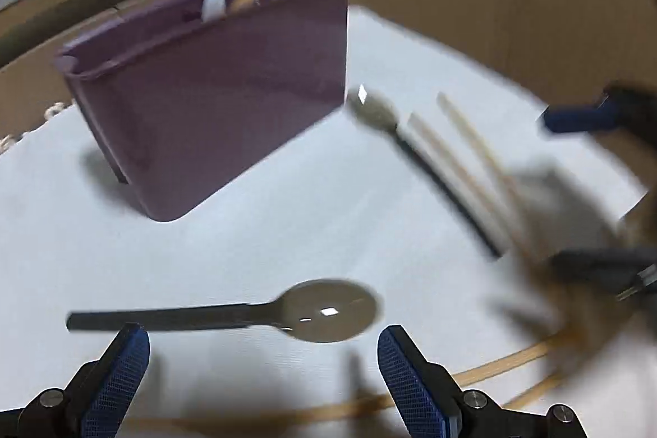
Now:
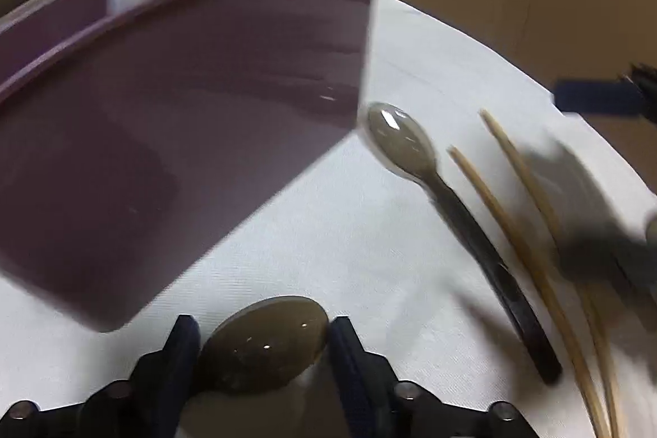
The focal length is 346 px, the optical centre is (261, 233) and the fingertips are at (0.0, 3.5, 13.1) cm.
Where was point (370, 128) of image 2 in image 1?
[352, 103]
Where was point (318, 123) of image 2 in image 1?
[311, 103]
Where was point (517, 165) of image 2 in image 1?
[464, 126]
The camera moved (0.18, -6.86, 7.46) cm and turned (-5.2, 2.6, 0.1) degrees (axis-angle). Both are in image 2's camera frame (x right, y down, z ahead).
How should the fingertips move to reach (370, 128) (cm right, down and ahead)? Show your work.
Match in image 1: (352, 103)
Lens distortion: too large to triangulate
Depth by eye ≈ 17.4 cm
Right of the camera ≈ 5.9 cm
Down from the camera ≈ -5.6 cm
Offset = (right, down, depth) − fingertips = (5.9, -5.6, 17.4) − (0.0, 3.5, 13.1) = (5.9, -9.1, 4.3) cm
Between the fingers? no
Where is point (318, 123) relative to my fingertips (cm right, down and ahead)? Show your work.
Match in image 1: (311, 103)
Lens distortion: too large to triangulate
Depth by eye ≈ 14.9 cm
Right of the camera ≈ 2.5 cm
Down from the camera ≈ -4.9 cm
Offset = (right, down, depth) − fingertips = (2.5, -4.9, 14.9) − (0.0, 3.5, 13.1) = (2.5, -8.4, 1.8) cm
Between the fingers? no
